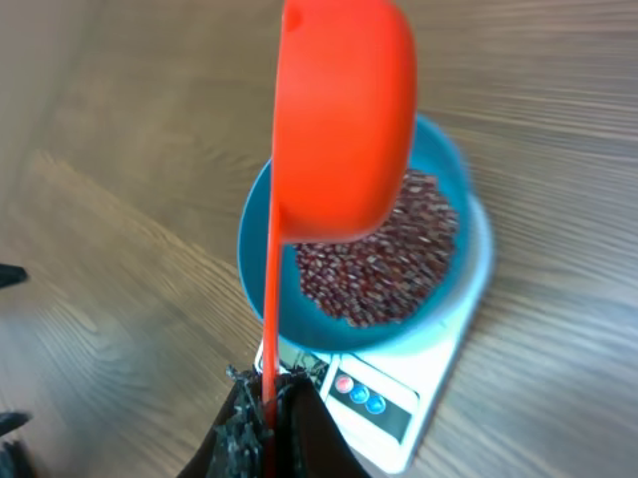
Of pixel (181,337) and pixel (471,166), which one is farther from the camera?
Pixel (181,337).
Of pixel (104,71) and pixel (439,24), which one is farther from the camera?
Pixel (104,71).
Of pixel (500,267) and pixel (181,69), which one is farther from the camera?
Pixel (181,69).
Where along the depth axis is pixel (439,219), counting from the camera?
302 mm.
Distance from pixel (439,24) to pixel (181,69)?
375 mm.
